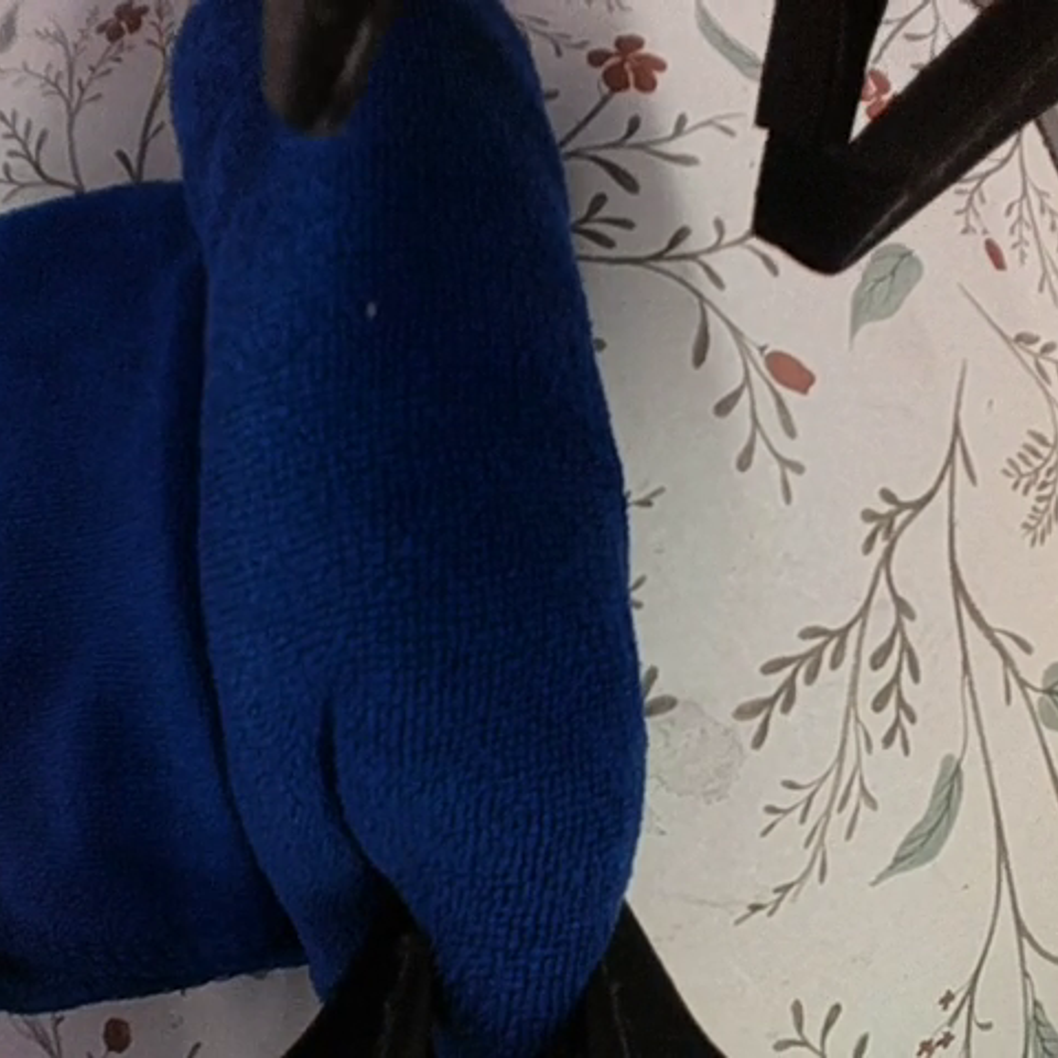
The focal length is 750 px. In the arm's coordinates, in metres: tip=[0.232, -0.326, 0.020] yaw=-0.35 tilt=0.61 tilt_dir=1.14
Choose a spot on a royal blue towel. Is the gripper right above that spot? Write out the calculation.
Royal blue towel: at (305, 651)
Going straight down, the gripper lands at: (505, 898)
Gap right in the image ≈ -0.021 m
Gap up in the image ≈ 0.035 m
Image right, in the arm's axes = (cos(yaw), sin(yaw)) = (cos(-0.35), sin(-0.35)) = (0.939, -0.343)
Image up, in the arm's axes = (-sin(yaw), cos(yaw)) = (0.343, 0.939)
Move = gap right * image right + gap up * image up = -0.021 * (0.939, -0.343) + 0.035 * (0.343, 0.939) = (-0.008, 0.040) m
Goal = tip + move = (0.232, -0.326) + (-0.008, 0.040) = (0.224, -0.286) m
Length of the move = sqrt((-0.008)^2 + 0.040^2) = 0.041 m
Lined up (within 0.02 m)? 0.041 >= 0.02, so no
